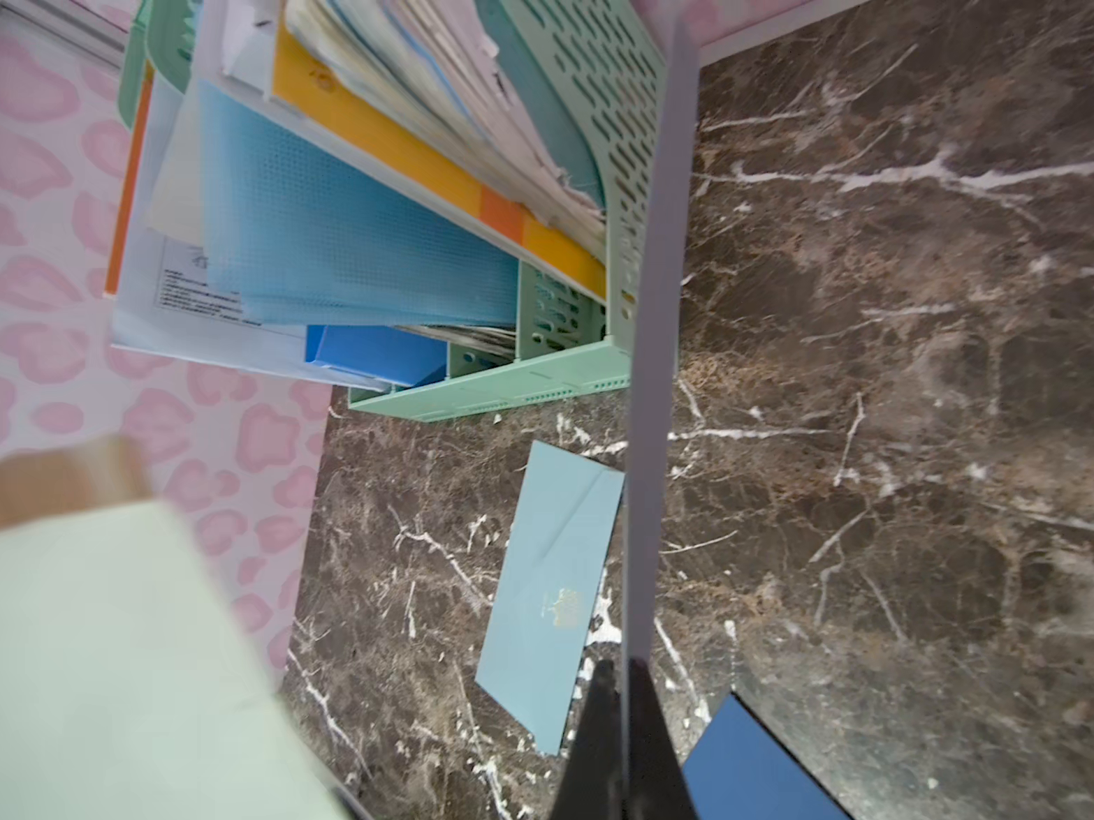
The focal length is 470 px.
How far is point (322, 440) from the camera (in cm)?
72.9
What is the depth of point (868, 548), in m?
0.28
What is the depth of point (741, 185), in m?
0.35
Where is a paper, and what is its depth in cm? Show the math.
Position in the image: (573, 490)
Edges: (515, 719), (579, 456)
Apparent size = √((579 − 515)² + (719 − 456)²) = 271 px
Physical size ≈ 22.2 cm
Depth = focal length × physical size ÷ apparent size = 470 × 22.2 ÷ 271 = 38.5 cm
